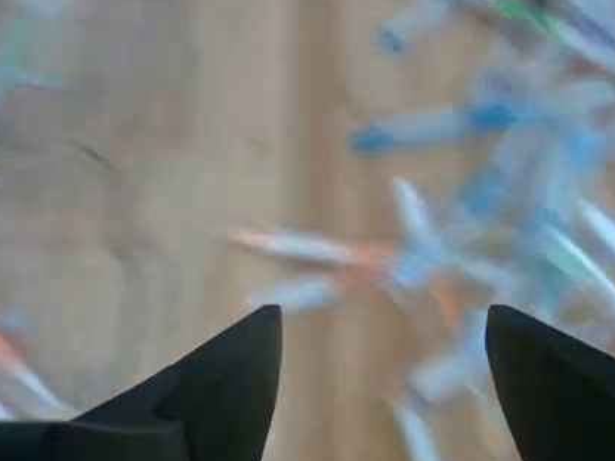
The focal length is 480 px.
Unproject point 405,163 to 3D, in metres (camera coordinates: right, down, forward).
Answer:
(0.068, -0.046, 0.328)

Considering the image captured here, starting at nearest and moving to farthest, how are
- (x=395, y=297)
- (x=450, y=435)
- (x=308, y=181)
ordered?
(x=450, y=435) → (x=395, y=297) → (x=308, y=181)

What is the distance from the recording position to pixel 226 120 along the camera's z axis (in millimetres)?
350

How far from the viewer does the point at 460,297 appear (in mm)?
285

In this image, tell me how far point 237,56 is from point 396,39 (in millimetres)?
122

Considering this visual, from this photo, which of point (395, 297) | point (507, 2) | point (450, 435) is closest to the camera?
point (450, 435)

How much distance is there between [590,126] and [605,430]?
324 millimetres

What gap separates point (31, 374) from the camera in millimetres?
298

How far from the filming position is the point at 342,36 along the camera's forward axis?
368mm

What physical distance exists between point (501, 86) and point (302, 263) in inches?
7.75

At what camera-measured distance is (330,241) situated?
309mm

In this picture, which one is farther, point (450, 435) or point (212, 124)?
point (212, 124)

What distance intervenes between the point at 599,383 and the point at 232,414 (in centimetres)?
5.4

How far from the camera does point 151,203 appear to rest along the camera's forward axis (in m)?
0.332

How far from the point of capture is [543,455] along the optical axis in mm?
79

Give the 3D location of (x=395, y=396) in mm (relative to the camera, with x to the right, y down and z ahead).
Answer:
(52, 98, 276)

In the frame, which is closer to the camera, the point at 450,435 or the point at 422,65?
the point at 450,435

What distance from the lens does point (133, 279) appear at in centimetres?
31.4

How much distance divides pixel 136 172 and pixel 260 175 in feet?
0.280

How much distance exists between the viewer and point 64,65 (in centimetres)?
37.4

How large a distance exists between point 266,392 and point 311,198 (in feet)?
0.787

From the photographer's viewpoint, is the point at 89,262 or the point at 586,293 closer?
the point at 586,293

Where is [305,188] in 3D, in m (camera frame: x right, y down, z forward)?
(-0.001, -0.028, 0.328)
